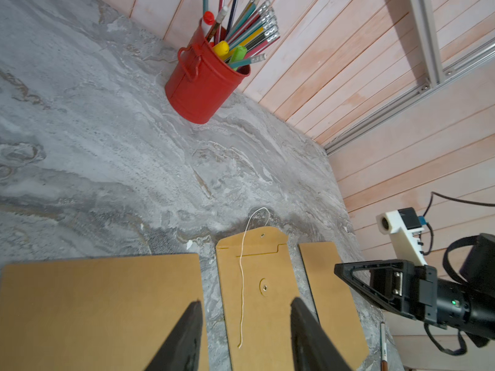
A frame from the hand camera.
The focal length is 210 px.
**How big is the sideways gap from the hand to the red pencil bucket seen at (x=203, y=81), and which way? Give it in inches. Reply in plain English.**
The lateral move that lines the hand up with the red pencil bucket seen at (x=203, y=81) is 2.5 inches to the left.

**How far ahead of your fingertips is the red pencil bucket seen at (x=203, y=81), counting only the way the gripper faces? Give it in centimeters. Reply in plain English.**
The remaining forward travel before the fingers are even with the red pencil bucket seen at (x=203, y=81) is 27.7 centimeters.

